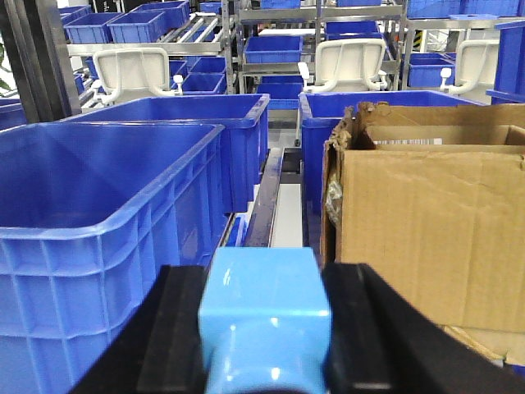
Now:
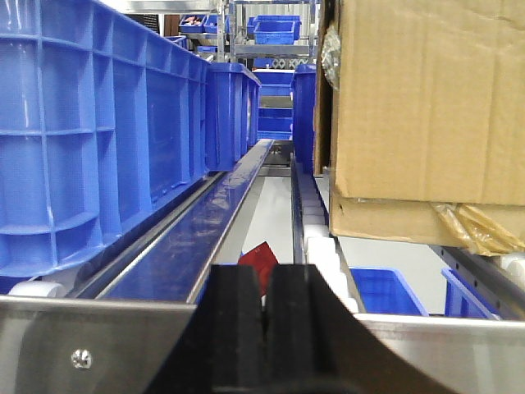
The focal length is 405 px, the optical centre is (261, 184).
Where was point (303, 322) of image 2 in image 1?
on the gripper
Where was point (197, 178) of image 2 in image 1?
[215, 236]
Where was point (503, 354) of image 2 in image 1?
out of view
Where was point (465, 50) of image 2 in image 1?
[450, 207]
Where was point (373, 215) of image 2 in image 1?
hidden
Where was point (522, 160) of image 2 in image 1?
[498, 293]
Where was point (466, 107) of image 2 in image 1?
[450, 252]
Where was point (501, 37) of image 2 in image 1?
[482, 198]
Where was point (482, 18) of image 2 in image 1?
[466, 182]
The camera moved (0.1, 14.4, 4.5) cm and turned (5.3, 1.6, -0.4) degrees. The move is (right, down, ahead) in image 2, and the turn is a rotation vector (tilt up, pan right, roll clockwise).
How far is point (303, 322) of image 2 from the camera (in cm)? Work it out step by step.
Same point in image 1: it moves with the camera, so can't triangulate
Depth by eye ≈ 8.6 cm
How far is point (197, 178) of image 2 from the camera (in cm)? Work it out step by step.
Same point in image 1: (215, 236)
Lens distortion: small
With the camera's turn undone = (215, 236) rotated by (-5.3, -1.6, 0.4) degrees = (202, 275)
Disparity in y = 275 − 178 = 97 px
Pixels from centre = 275 − 184 = 91 px
Depth = (focal length × move down − pixels from centre × move ahead) ÷ disparity = (405 × 14.4 − 91 × 4.5) ÷ 97 = (5832 − 409.5) ÷ 97 = 5422.5 ÷ 97 = 55.9 cm
